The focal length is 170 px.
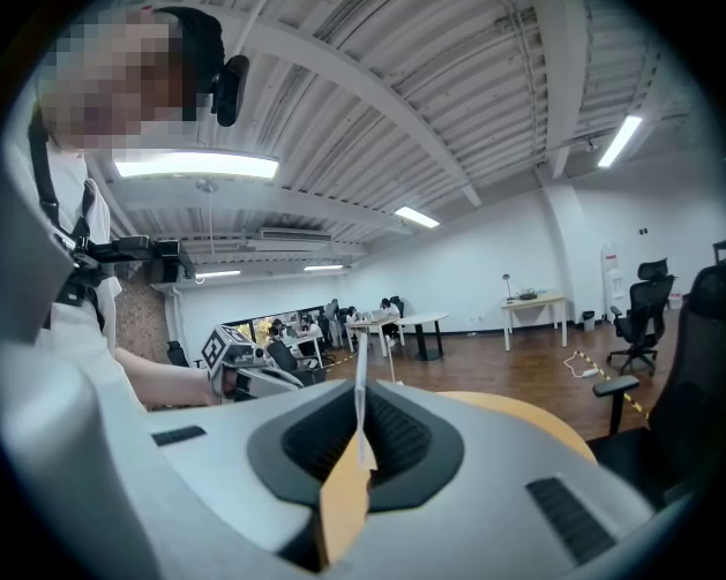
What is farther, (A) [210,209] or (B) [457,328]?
(B) [457,328]

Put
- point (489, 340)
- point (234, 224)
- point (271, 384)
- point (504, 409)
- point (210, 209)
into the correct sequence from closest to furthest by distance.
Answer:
point (271, 384) < point (504, 409) < point (210, 209) < point (234, 224) < point (489, 340)

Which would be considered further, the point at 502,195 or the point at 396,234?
the point at 396,234

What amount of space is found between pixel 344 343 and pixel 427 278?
129.84 inches

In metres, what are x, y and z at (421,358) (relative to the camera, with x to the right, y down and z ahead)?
(1.123, 1.297, 3.097)

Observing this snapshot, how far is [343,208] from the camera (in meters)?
2.799

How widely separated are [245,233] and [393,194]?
2807mm

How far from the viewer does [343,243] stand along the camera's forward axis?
4948mm

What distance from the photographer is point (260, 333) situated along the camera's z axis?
16.102 feet

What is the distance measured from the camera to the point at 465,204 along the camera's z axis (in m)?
3.264

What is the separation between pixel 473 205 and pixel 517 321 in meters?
2.558

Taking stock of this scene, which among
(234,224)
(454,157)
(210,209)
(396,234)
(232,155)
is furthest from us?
(396,234)

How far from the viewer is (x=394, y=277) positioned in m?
4.961

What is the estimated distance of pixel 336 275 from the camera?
20.954 feet

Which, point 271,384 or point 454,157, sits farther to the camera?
point 454,157

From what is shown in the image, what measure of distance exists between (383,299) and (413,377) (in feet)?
7.564

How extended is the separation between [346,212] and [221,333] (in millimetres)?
2973

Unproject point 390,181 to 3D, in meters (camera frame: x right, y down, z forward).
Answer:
(0.444, -1.724, 2.483)

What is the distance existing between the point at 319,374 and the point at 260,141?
2.777 m

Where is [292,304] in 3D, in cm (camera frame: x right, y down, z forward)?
(-231.6, 49.5, 545.9)

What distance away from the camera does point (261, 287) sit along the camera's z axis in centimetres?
492.8

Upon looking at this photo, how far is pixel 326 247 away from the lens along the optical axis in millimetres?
4596

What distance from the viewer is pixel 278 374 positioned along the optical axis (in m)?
0.270
